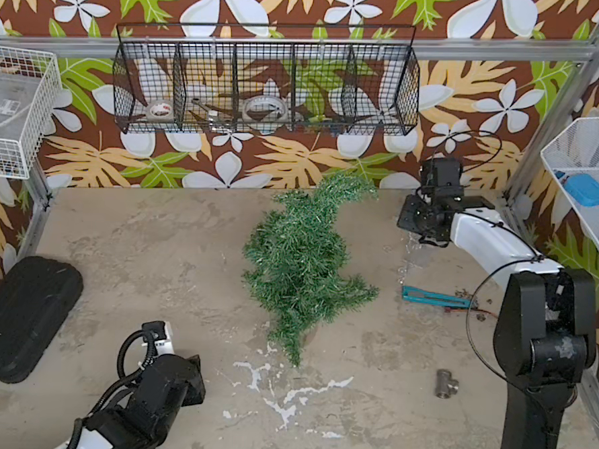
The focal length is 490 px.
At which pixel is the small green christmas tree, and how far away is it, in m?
(298, 255), 0.701 m
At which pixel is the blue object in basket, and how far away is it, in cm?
(584, 187), 87.7 cm
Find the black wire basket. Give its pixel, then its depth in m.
(181, 79), 0.984 m
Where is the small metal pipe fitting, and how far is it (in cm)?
(446, 385), 90.1 cm
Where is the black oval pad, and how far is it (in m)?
(5, 338), 0.909 m
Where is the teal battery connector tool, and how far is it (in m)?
(421, 298), 1.019 m
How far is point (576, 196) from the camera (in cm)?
87.1
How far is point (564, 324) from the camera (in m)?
0.58
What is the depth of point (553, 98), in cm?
106.5
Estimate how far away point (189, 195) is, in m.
1.24
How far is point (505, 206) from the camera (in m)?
1.24
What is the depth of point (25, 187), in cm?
121.0
